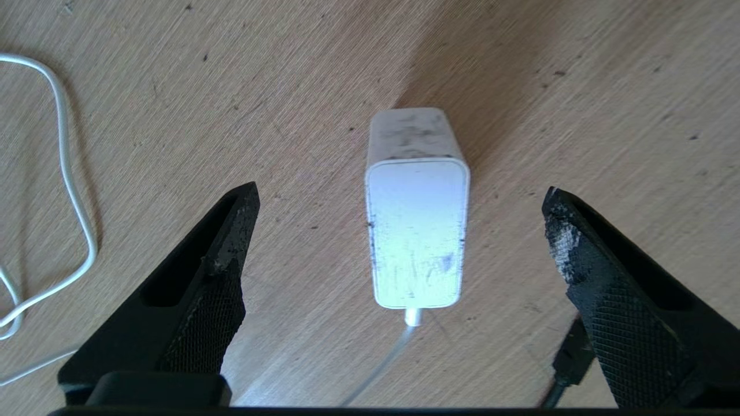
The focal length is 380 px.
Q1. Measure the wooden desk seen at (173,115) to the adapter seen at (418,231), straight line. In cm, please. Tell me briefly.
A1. Around 11.8 centimetres, point to point.

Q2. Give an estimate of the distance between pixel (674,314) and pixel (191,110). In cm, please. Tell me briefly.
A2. Around 17.1 centimetres.

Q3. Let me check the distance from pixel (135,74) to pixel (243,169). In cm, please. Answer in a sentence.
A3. That's roughly 5.8 centimetres.

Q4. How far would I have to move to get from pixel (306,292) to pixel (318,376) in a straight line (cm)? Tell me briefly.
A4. Somewhere around 4.6 centimetres.

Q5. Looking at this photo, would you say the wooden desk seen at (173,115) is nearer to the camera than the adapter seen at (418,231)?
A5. nope

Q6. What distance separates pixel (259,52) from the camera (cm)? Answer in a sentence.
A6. I'd estimate 14.9 centimetres.

